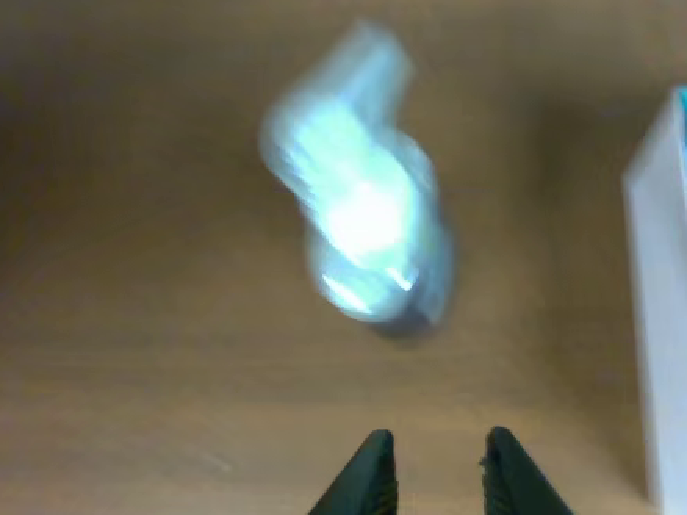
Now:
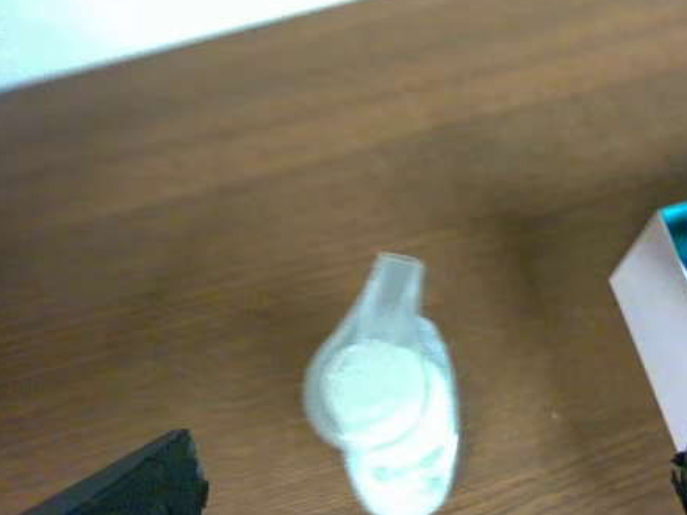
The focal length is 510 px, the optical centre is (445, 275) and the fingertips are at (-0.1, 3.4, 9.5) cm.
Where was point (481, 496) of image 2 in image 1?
[449, 353]
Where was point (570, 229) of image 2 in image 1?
[603, 126]
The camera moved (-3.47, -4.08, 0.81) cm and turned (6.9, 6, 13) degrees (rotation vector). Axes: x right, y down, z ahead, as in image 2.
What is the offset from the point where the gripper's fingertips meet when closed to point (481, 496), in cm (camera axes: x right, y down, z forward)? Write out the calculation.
In image 1: (449, 353)
Lens distortion: small
Corrected for the turn = (449, 353) rotated by (-6.9, -6, -13) degrees = (420, 420)
Disparity in y = 420 − 496 = -76 px
Pixels from centre = 420 − 275 = 145 px
Depth = (focal length × move down − pixels from centre × move ahead) / disparity = (510 × (-4.08) − 145 × 0.81) / (-76) = (-2080.8 − 117.45) / (-76) = -2198.25 / (-76) = 28.9 cm
Right of the camera ≈ 2.0 cm
Down from the camera ≈ 12.7 cm
From the fingertips = (right, down, depth) − fingertips = (2.0, 12.7, 28.9) − (-0.1, 3.4, 9.5) = (2.1, 9.3, 19.4) cm
If I closed now, would that point be between the fingertips? no
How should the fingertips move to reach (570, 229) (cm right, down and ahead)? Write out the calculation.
In image 1: (603, 126)
Lens distortion: small
Corrected for the turn = (603, 126) rotated by (-6.9, -6, -13) degrees = (514, 169)
Disparity in y = 169 − 229 = -60 px
Pixels from centre = 169 − 275 = -106 px
Depth = (focal length × move down − pixels from centre × move ahead) / disparity = (510 × (-4.08) − (-106) × 0.81) / (-60) = (-2080.8 − (-85.86)) / (-60) = -1994.94 / (-60) = 33.2 cm
Right of the camera = (x − centre x) × depth / focal length = (570 − 445) × 33.2 / 510 = 8.1 cm
Down from the camera = (y − centre y) × depth / focal length = (229 − 275) × 33.2 / 510 = -3.0 cm
From the fingertips = (right, down, depth) − fingertips = (8.1, -3.0, 33.2) − (-0.1, 3.4, 9.5) = (8.2, -6.4, 23.7) cm
If I closed now, would that point be between the fingertips? no
